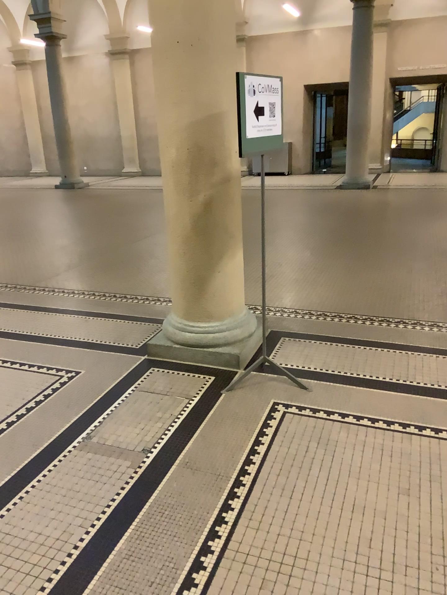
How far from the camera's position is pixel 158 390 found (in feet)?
10.3

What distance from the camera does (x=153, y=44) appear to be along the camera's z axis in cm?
296

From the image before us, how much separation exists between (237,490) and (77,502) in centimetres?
72

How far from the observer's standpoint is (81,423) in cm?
281

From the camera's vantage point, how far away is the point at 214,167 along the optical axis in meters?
3.19

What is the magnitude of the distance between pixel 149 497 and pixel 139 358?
1.48 metres

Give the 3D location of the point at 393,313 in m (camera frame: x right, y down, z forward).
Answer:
(1.45, 0.19, 4.18)

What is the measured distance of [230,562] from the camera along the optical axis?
1883 millimetres

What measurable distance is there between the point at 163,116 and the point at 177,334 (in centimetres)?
148

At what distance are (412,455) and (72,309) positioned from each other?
10.6 feet

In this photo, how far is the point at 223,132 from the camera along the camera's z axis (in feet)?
10.4

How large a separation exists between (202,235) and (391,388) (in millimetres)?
1534

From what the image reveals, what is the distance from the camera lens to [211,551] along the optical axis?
1.93 metres

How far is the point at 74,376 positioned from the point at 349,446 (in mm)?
1864

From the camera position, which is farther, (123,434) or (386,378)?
(386,378)

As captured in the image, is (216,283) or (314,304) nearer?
(216,283)

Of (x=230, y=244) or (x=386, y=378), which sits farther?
(x=230, y=244)

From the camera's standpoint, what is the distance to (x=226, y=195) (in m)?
3.28

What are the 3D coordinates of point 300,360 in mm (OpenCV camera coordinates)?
(542, 483, 3441)

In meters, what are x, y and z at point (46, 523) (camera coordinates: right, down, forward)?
(-0.74, 0.98, 2.08)

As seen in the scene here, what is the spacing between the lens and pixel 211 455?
248 cm

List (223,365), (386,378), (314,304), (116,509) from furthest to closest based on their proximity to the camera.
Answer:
(314,304) → (223,365) → (386,378) → (116,509)

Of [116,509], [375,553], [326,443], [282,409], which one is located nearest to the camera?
[375,553]
